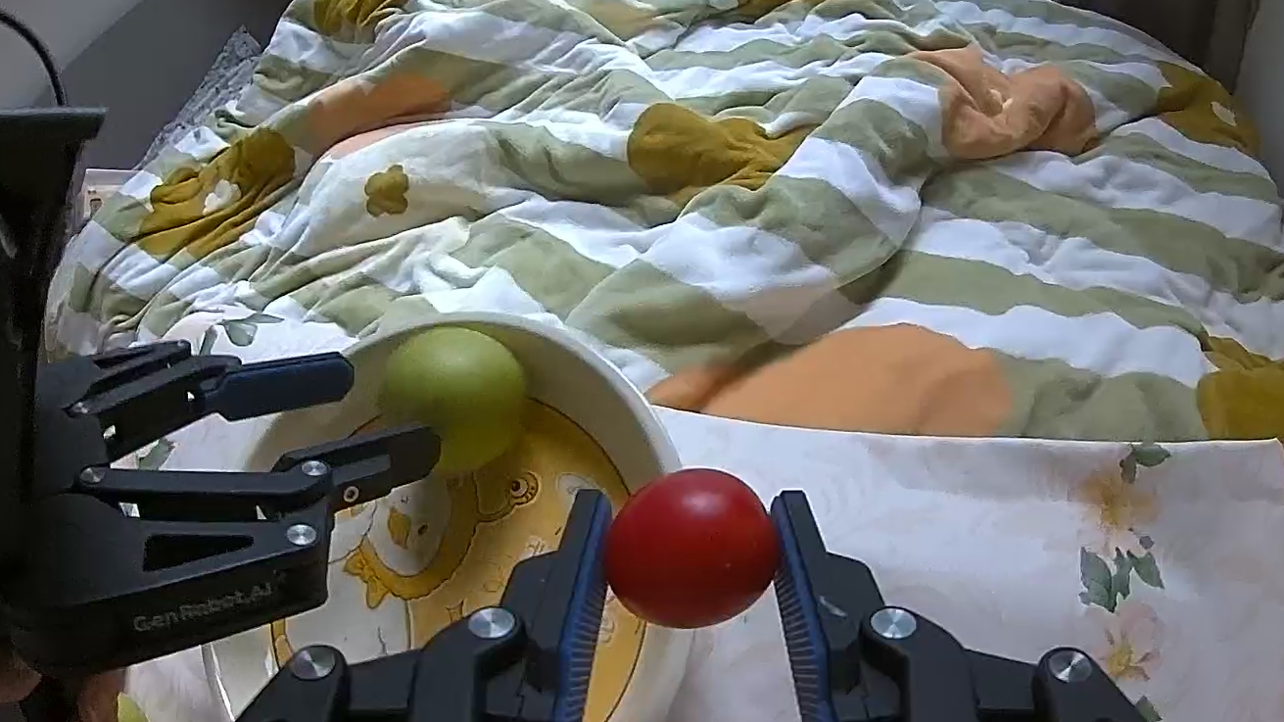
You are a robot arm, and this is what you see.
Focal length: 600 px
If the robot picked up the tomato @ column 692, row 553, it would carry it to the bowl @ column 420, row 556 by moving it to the left in the frame.
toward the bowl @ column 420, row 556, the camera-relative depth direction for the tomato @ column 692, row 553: farther
